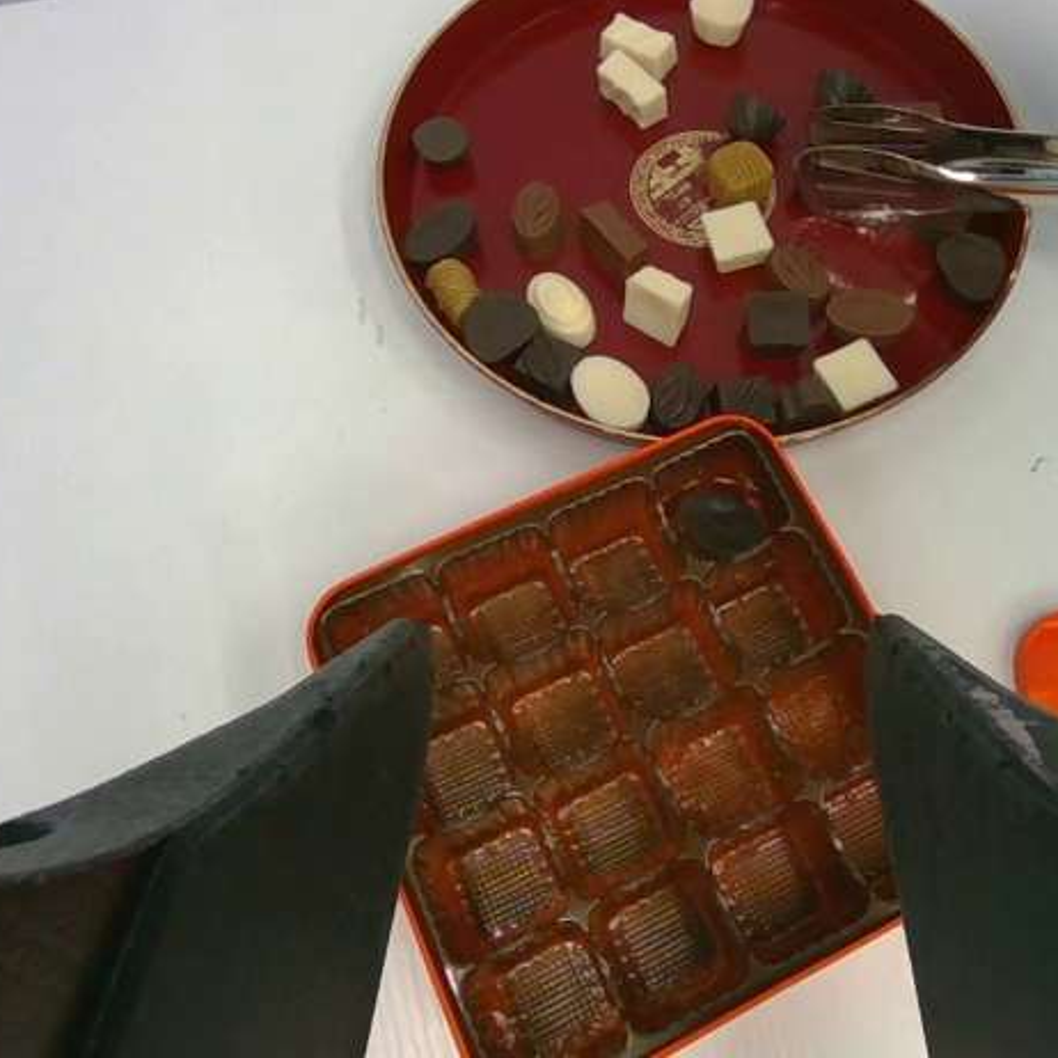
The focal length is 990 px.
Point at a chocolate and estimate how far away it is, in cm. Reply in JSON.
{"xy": [539, 204], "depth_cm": 45.4}
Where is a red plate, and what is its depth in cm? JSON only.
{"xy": [504, 72], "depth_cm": 50.0}
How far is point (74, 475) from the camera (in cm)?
41.8
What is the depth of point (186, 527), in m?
0.410
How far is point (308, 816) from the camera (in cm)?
9.4
